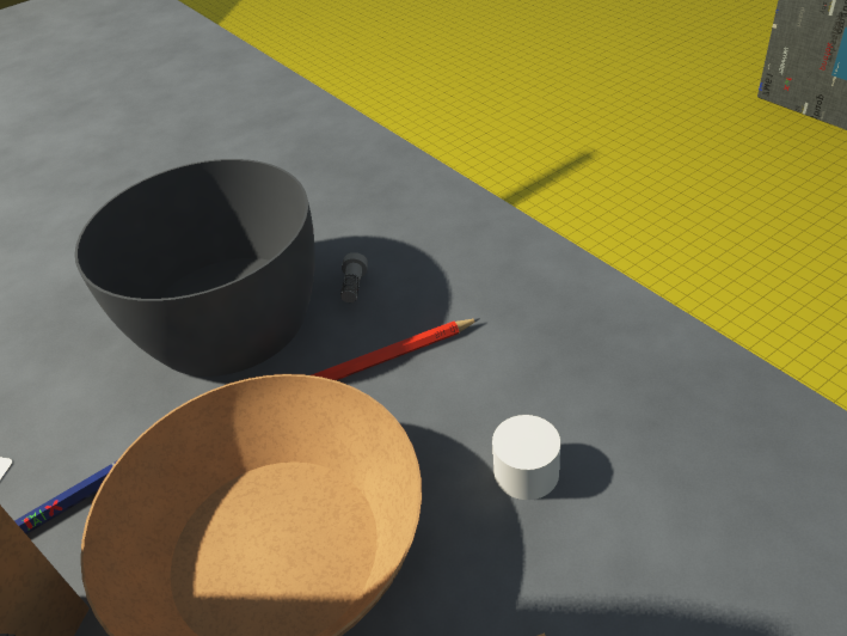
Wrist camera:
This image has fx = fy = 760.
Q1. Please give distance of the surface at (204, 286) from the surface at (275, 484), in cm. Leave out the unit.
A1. 16

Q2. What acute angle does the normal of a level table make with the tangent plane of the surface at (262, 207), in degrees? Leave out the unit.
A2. 10

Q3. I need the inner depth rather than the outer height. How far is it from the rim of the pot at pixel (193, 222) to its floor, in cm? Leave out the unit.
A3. 6

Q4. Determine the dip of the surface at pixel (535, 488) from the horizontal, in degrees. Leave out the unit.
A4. 90

